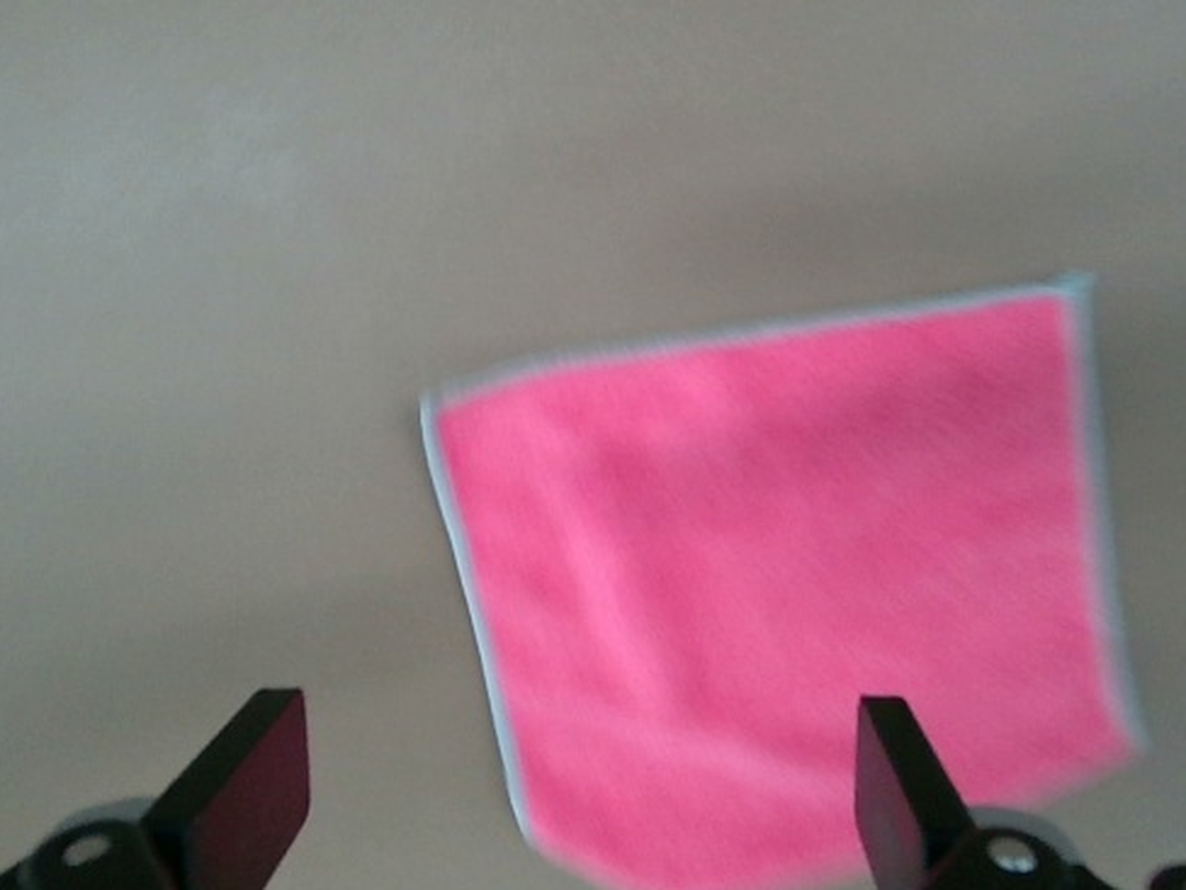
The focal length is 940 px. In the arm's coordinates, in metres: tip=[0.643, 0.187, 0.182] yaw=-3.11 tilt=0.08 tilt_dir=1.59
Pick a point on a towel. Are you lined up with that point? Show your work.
Towel: at (725, 533)
Going straight down, the gripper lands at: (617, 442)
Offset right in the image ≈ 0.039 m
Offset up in the image ≈ -0.035 m
Image right, in the arm's axes = (cos(yaw), sin(yaw)) = (cos(-3.11), sin(-3.11)) = (-1.000, -0.032)
Image up, in the arm's axes = (-sin(yaw), cos(yaw)) = (0.032, -1.000)
Move = offset right · image right + offset up · image up = 0.039 · (-1.000, -0.032) + (-0.035) · (0.032, -1.000) = (-0.040, 0.034) m
Target = tip + move = (0.643, 0.187) + (-0.040, 0.034) = (0.603, 0.221) m
Length of the move = √((-0.040)² + 0.034²) = 0.052 m
Lined up (within 0.02 m)? 0.052 ≥ 0.02, so no
